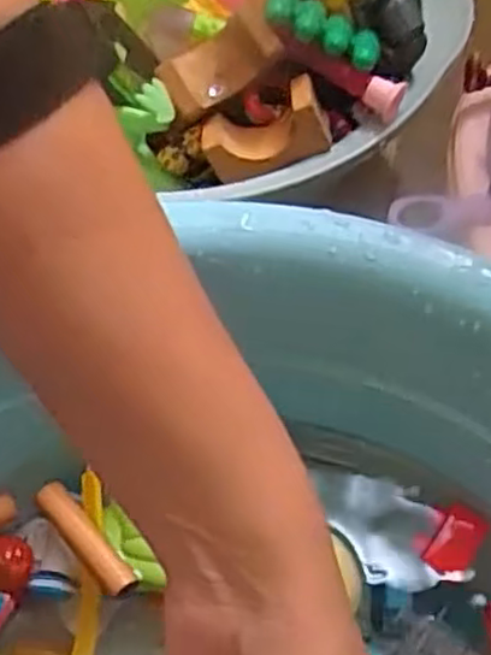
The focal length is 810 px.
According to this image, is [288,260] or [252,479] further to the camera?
[288,260]

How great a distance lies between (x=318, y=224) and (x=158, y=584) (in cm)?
17.0

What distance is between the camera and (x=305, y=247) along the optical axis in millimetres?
317

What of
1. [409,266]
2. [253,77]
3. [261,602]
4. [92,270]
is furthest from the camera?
[253,77]

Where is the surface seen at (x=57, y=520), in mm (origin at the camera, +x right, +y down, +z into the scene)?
(-81, 84, 351)

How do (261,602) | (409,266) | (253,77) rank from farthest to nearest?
(253,77) → (409,266) → (261,602)

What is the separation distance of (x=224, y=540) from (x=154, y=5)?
31.1 cm

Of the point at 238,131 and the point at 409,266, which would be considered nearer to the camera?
the point at 409,266

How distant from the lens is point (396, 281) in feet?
1.026

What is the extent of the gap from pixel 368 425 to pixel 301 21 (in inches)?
7.80

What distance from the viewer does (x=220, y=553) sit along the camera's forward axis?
0.770 feet

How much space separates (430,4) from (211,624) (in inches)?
15.73

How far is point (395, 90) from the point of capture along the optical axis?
1.366 ft

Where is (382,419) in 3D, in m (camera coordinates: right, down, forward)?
(0.062, 0.042, 0.361)

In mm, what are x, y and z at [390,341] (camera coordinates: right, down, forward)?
(60, 6, 333)

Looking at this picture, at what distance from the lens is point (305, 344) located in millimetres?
347

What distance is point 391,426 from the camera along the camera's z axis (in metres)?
0.361

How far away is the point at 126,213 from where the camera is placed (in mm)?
217

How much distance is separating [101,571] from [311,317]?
0.139 metres

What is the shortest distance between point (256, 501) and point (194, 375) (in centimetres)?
4.1

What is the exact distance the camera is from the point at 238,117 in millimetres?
439

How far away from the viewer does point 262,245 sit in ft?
1.046

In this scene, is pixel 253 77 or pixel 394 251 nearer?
pixel 394 251
